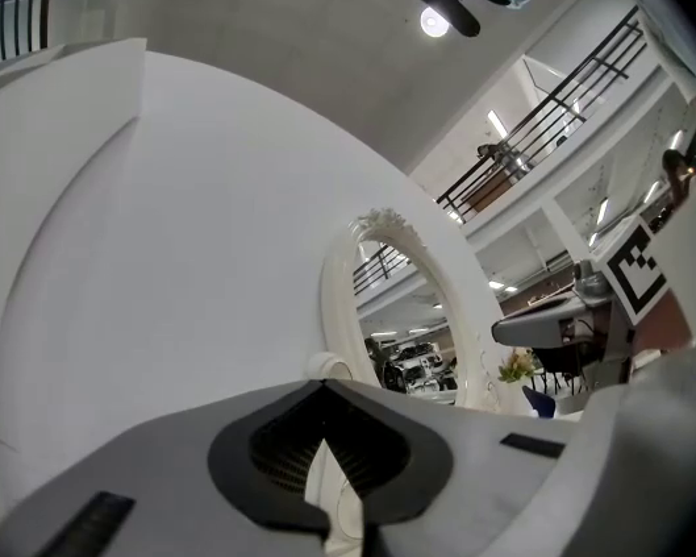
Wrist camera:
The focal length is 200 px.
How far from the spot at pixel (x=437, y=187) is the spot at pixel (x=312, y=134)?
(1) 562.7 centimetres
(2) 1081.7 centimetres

1

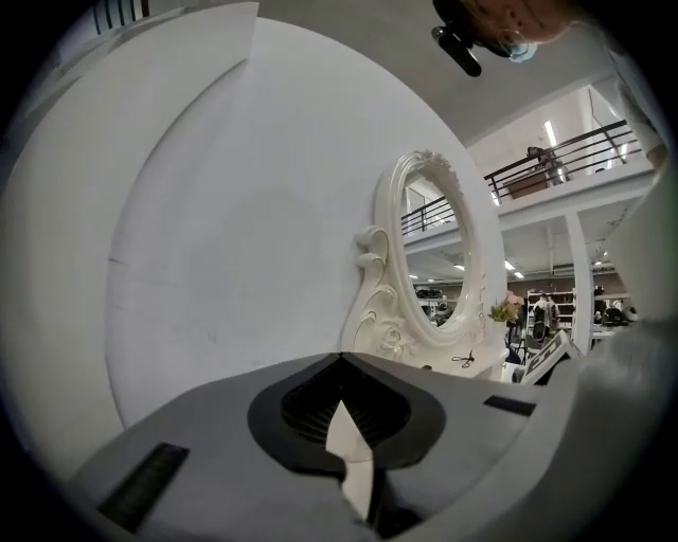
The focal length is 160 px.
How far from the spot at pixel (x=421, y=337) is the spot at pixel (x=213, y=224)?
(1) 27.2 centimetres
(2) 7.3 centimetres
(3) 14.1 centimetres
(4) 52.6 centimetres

4

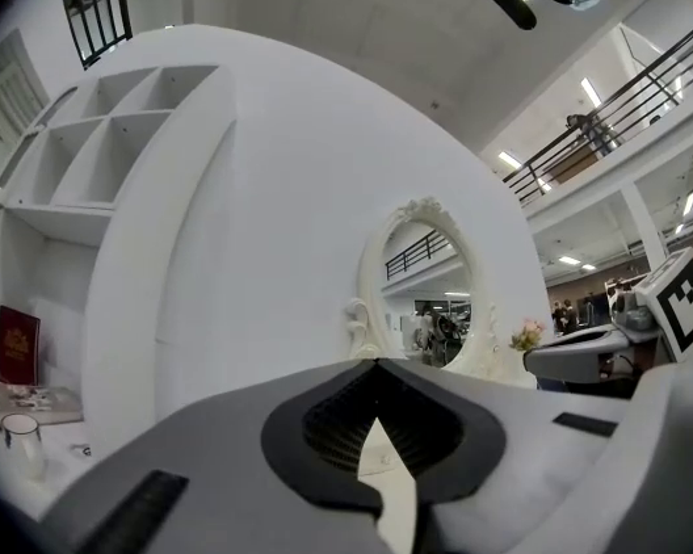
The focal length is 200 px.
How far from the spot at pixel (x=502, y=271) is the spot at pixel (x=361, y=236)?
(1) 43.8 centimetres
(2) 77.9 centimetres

2

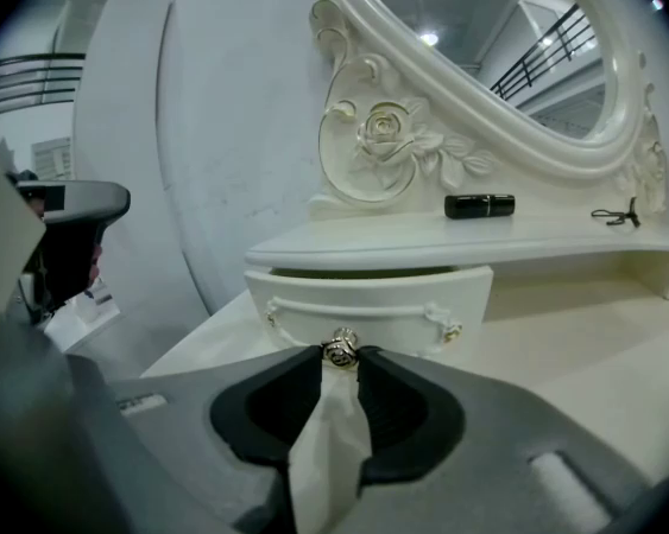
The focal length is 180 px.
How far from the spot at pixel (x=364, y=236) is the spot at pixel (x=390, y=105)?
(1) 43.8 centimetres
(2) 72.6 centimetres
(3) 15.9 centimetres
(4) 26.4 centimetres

3

